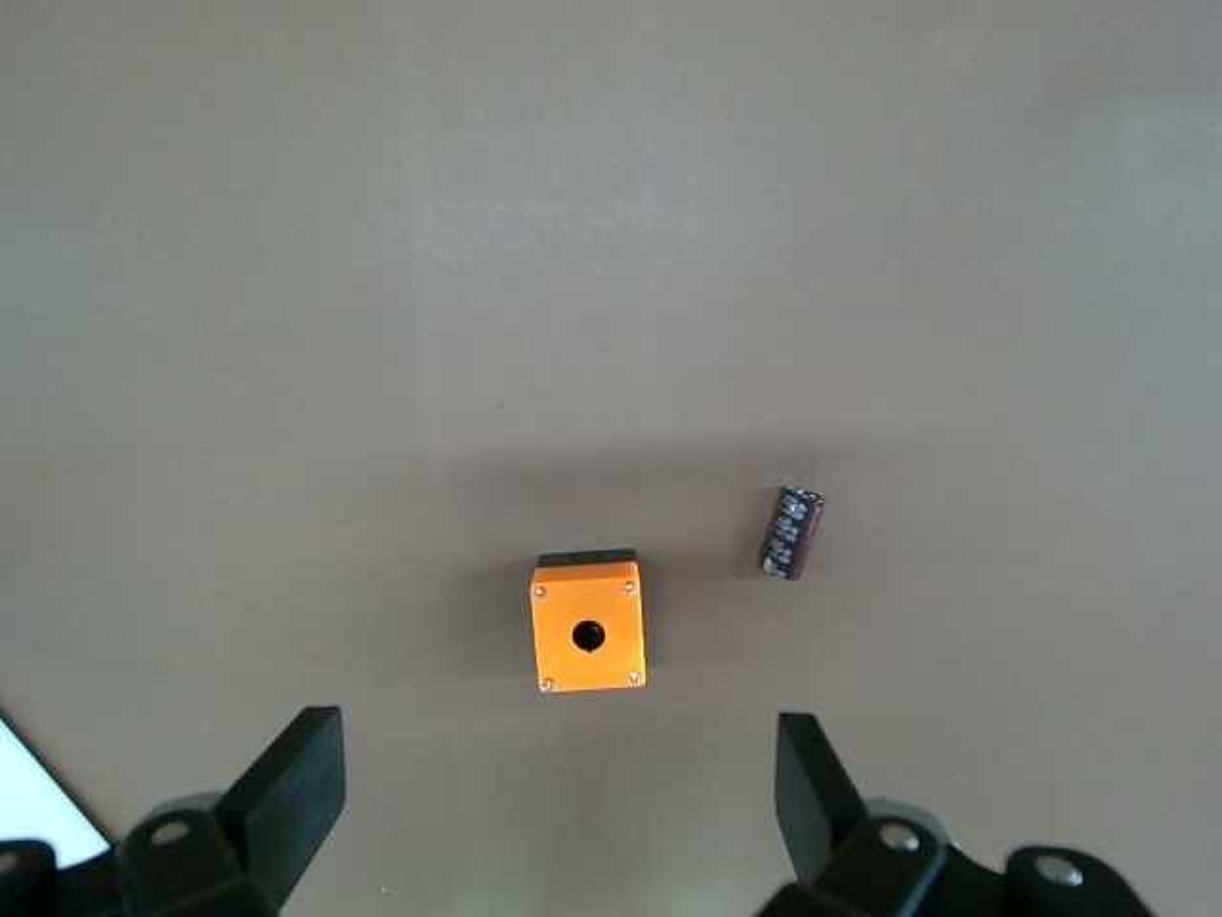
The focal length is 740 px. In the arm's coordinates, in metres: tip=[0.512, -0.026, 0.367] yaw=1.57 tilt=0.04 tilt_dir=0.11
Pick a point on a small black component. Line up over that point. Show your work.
Small black component: pixel (799, 507)
Where the gripper would land: (593, 463)
Gap right in the picture ≈ 0.143 m
Gap up in the picture ≈ -0.030 m
Picture right, in the arm's axes = (cos(yaw), sin(yaw)) = (cos(1.57), sin(1.57)) = (0.001, 1.000)
Picture up, in the arm's axes = (-sin(yaw), cos(yaw)) = (-1.000, 0.001)
Move = gap right * picture right + gap up * picture up = 0.143 * (0.001, 1.000) + (-0.030) * (-1.000, 0.001) = (0.030, 0.143) m
Target = tip + move = (0.512, -0.026) + (0.030, 0.143) = (0.542, 0.117) m
Distance to move = sqrt(0.030^2 + 0.143^2) = 0.146 m
Lined up already (within 0.02 m)? 0.146 >= 0.02, so no
